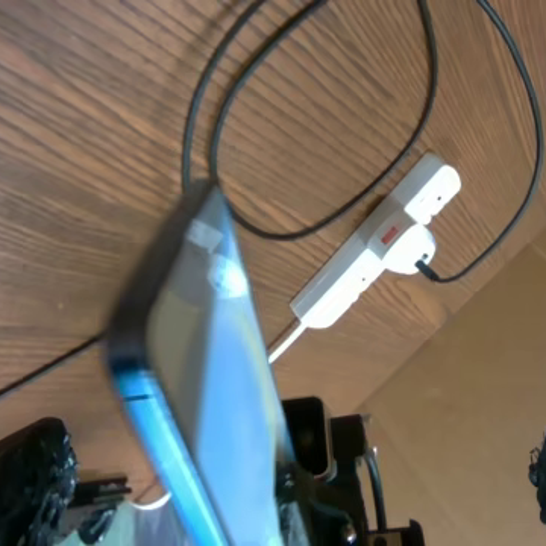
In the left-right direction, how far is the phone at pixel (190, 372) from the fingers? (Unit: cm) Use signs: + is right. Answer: -2.2
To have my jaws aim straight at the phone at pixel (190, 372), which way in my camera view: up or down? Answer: up
